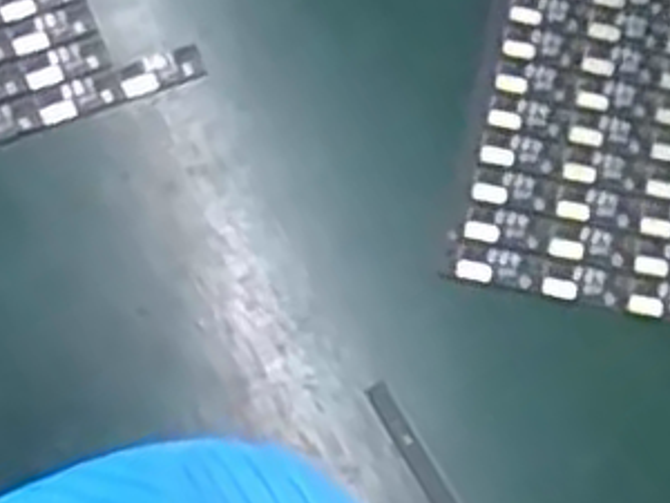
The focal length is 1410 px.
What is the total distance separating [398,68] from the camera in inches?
13.52

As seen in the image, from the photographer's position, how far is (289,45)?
350 mm

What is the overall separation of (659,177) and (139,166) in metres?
0.12

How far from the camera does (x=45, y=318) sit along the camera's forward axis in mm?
320

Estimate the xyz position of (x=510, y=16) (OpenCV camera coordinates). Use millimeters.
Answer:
(44, -58, 348)

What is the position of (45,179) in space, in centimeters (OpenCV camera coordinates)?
(-6.6, -1.6, 33.4)

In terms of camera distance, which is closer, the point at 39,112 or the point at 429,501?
the point at 429,501

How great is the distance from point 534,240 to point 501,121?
32 mm

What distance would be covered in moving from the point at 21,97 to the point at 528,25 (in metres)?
0.12

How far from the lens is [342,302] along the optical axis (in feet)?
1.04

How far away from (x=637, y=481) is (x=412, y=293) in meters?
0.07

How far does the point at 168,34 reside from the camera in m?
0.35

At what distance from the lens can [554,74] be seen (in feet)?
1.12

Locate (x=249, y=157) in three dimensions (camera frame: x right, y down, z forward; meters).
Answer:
(-0.020, -0.022, 0.334)

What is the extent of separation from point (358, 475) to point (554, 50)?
116 mm

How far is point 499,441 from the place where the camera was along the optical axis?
30.2 centimetres

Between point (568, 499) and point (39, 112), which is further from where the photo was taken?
point (39, 112)

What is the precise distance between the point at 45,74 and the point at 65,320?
2.38 inches

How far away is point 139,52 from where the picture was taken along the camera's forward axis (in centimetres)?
34.4

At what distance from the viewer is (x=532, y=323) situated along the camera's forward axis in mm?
315
